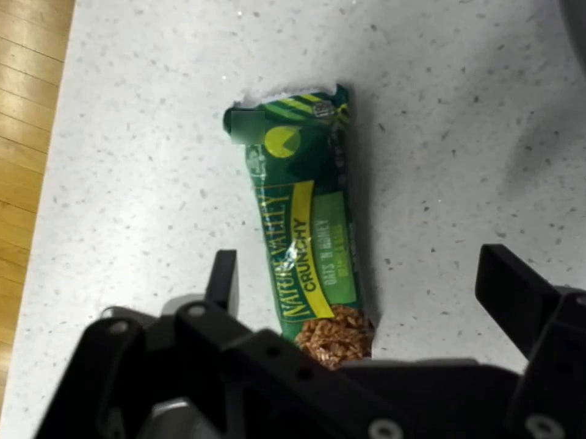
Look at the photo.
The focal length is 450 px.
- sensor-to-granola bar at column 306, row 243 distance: 18.6 cm
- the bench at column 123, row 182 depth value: 20.5 cm
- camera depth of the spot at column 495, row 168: 19.8 cm
